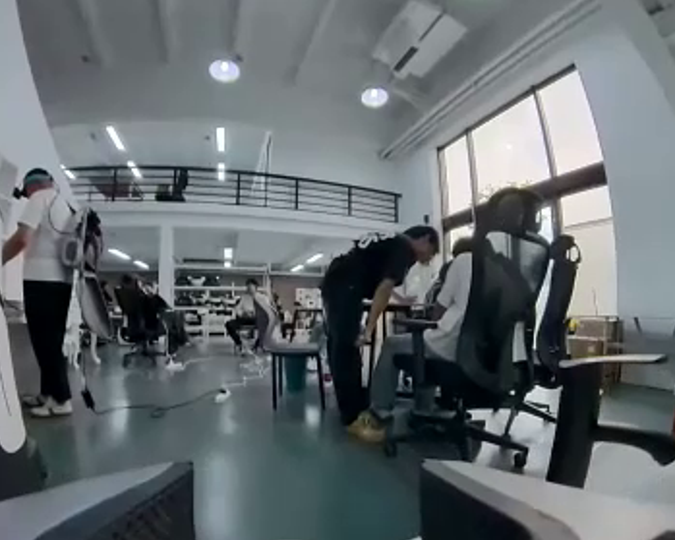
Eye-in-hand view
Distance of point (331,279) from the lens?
It's roughly 1.71 m from the lens.
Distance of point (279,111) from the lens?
It's roughly 6.38 m from the lens.
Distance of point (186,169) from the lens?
It's roughly 5.76 m from the lens.
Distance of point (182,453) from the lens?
It's roughly 1.11 m from the lens.
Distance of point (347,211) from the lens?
It's roughly 6.83 m from the lens.
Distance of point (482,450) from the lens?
It's roughly 1.25 m from the lens.
